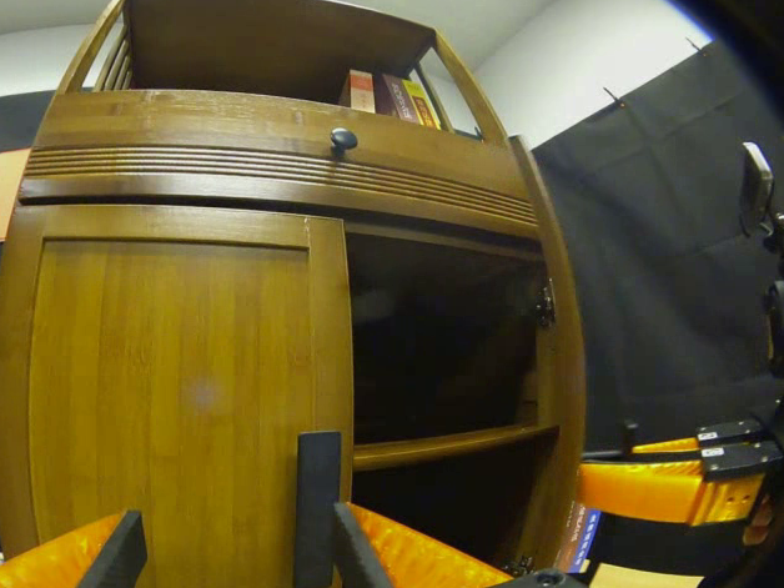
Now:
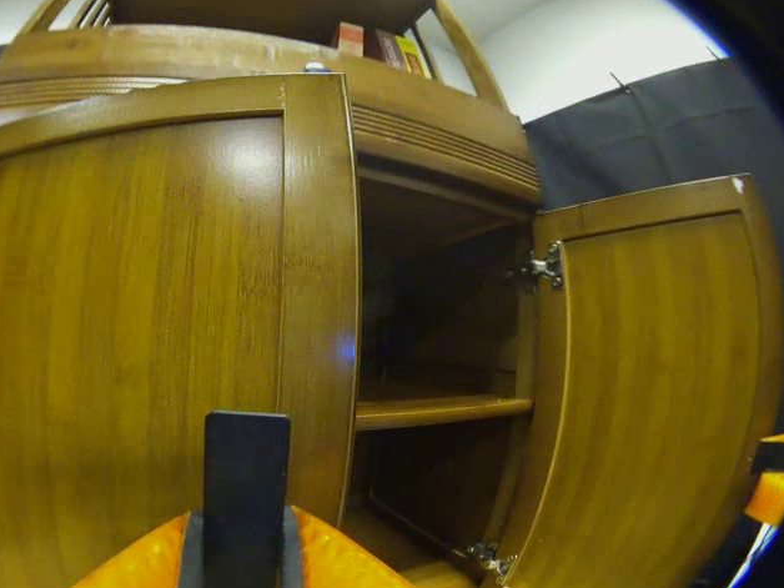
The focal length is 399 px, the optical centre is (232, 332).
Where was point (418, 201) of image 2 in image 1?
[438, 251]
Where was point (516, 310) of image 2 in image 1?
[534, 344]
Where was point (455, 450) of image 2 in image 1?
[484, 479]
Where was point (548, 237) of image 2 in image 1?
[558, 274]
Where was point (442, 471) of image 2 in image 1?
[474, 499]
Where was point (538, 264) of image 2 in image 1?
[550, 300]
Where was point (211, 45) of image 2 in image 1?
[243, 111]
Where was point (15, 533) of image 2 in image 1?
hidden
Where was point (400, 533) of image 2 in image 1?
hidden
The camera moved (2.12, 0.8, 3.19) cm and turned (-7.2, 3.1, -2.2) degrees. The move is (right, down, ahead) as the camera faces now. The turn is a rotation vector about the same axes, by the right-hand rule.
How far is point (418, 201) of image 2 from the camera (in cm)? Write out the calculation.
Same point in image 1: (438, 251)
Lens distortion: too large to triangulate
Estimated depth ≈ 33.1 cm
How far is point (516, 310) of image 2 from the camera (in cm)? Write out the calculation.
Same point in image 1: (534, 344)
Lens distortion: too large to triangulate
Estimated depth ≈ 35.2 cm
